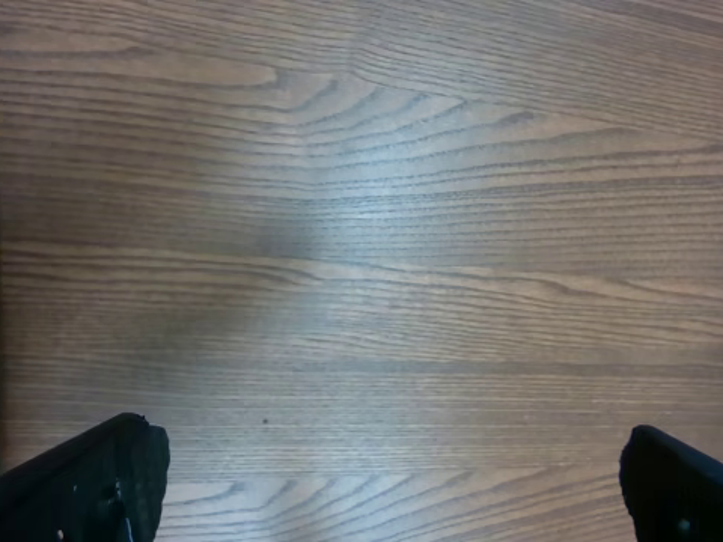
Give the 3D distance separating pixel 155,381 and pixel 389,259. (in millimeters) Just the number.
176
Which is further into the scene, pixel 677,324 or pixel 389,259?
pixel 677,324
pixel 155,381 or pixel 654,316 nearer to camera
pixel 155,381
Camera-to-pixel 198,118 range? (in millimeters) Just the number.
311
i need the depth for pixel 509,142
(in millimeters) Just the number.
352
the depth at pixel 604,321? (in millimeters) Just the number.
390
